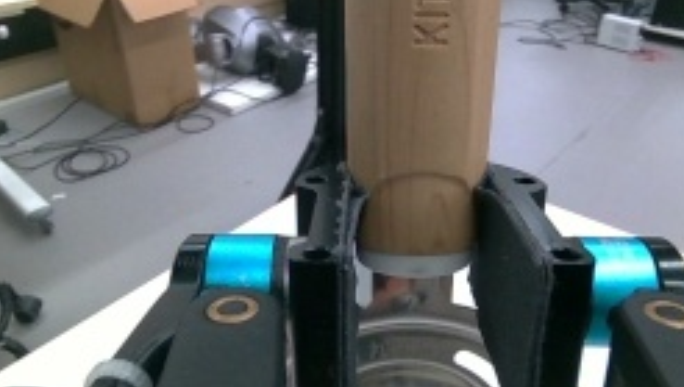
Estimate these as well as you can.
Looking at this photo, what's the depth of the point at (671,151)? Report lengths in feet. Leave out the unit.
7.3
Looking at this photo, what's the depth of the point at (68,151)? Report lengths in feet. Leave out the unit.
6.9
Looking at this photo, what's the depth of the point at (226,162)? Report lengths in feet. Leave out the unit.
6.8
